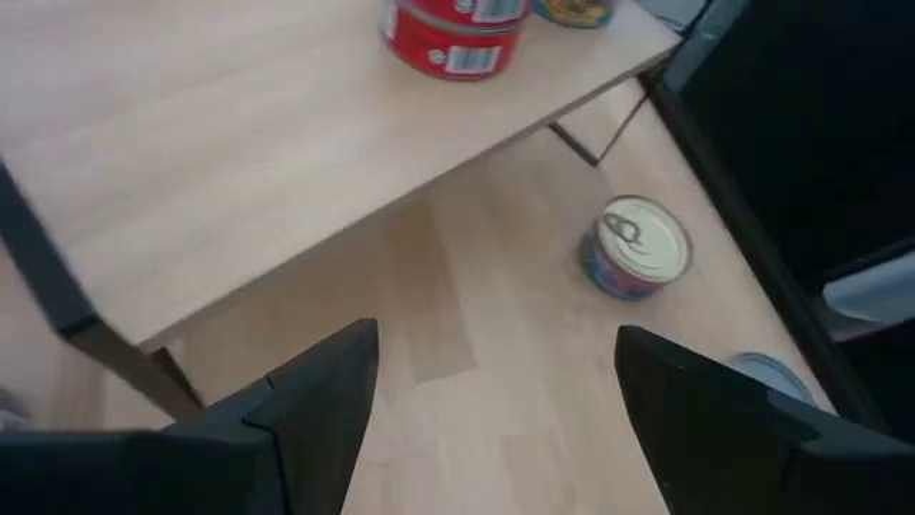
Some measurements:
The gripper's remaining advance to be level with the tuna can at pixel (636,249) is 255 mm.
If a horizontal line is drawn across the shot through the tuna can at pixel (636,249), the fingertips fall below it.
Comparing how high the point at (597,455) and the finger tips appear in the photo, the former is lower.
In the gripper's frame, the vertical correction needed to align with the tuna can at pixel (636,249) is 67 mm down.
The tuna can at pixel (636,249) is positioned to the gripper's right.
